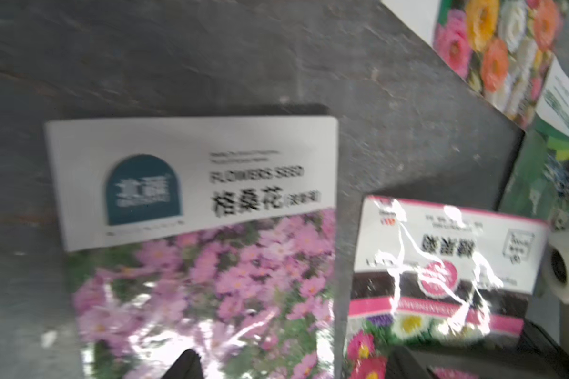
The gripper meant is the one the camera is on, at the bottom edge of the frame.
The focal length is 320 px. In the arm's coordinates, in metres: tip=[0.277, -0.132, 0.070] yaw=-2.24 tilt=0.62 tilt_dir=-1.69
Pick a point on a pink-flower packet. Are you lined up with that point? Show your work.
Pink-flower packet: at (197, 258)
Where the gripper would land if lowered straight down: (227, 293)
Offset right in the image ~ -0.012 m
Offset up in the image ~ 0.017 m
Image right, in the arm's axes = (cos(yaw), sin(yaw)) = (cos(-2.24), sin(-2.24)) = (-0.620, -0.784)
Image up, in the arm's axes = (-sin(yaw), cos(yaw)) = (0.784, -0.620)
Move = offset right * image right + offset up * image up = -0.012 * (-0.620, -0.784) + 0.017 * (0.784, -0.620) = (0.021, -0.001) m
Goal = tip + move = (0.277, -0.132) + (0.021, -0.001) = (0.298, -0.133) m
Distance to move = sqrt(0.021**2 + (-0.001)**2) = 0.021 m
Lined up (within 0.02 m)? 0.021 >= 0.02, so no
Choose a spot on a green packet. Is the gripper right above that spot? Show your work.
Green packet: at (548, 169)
Where the gripper would land if lowered straight down: (227, 293)
Offset right in the image ~ 0.298 m
Offset up in the image ~ 0.036 m
Image right, in the arm's axes = (cos(yaw), sin(yaw)) = (cos(-2.24), sin(-2.24)) = (-0.620, -0.784)
Image up, in the arm's axes = (-sin(yaw), cos(yaw)) = (0.784, -0.620)
Move = offset right * image right + offset up * image up = 0.298 * (-0.620, -0.784) + 0.036 * (0.784, -0.620) = (-0.157, -0.256) m
Goal = tip + move = (0.277, -0.132) + (-0.157, -0.256) = (0.120, -0.388) m
Distance to move = sqrt((-0.157)**2 + (-0.256)**2) = 0.300 m
Lined up (within 0.02 m)? 0.300 >= 0.02, so no
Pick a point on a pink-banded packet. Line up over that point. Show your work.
Pink-banded packet: at (425, 298)
Where the gripper would land if lowered straight down: (227, 293)
Offset right in the image ~ 0.118 m
Offset up in the image ~ -0.027 m
Image right, in the arm's axes = (cos(yaw), sin(yaw)) = (cos(-2.24), sin(-2.24)) = (-0.620, -0.784)
Image up, in the arm's axes = (-sin(yaw), cos(yaw)) = (0.784, -0.620)
Move = offset right * image right + offset up * image up = 0.118 * (-0.620, -0.784) + (-0.027) * (0.784, -0.620) = (-0.094, -0.076) m
Goal = tip + move = (0.277, -0.132) + (-0.094, -0.076) = (0.183, -0.208) m
Distance to move = sqrt((-0.094)**2 + (-0.076)**2) = 0.121 m
Lined up before moving (within 0.02 m)? 0.121 >= 0.02, so no
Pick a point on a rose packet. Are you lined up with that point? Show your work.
Rose packet: at (489, 1)
Where the gripper would land if lowered straight down: (227, 293)
Offset right in the image ~ 0.180 m
Offset up in the image ~ 0.145 m
Image right, in the arm's axes = (cos(yaw), sin(yaw)) = (cos(-2.24), sin(-2.24)) = (-0.620, -0.784)
Image up, in the arm's axes = (-sin(yaw), cos(yaw)) = (0.784, -0.620)
Move = offset right * image right + offset up * image up = 0.180 * (-0.620, -0.784) + 0.145 * (0.784, -0.620) = (0.002, -0.231) m
Goal = tip + move = (0.277, -0.132) + (0.002, -0.231) = (0.279, -0.363) m
Distance to move = sqrt(0.002**2 + (-0.231)**2) = 0.231 m
Lined up (within 0.02 m)? 0.231 >= 0.02, so no
